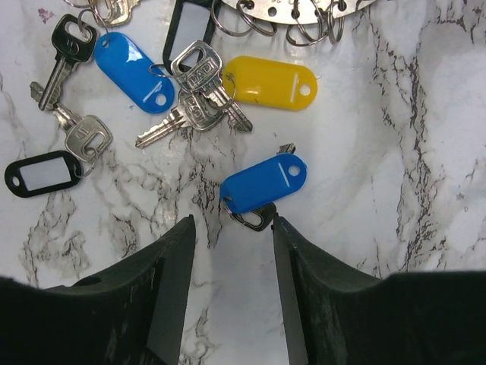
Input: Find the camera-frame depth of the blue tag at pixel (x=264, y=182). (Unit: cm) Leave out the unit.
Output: 16.1
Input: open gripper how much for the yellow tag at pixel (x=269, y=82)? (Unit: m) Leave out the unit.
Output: 0.022
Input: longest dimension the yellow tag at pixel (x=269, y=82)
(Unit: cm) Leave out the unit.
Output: 5.0
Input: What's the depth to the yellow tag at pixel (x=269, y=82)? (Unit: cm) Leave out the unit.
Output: 15.1
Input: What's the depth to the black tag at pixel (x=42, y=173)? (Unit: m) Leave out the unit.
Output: 0.169
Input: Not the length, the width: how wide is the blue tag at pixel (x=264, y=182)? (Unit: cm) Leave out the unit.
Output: 2.2
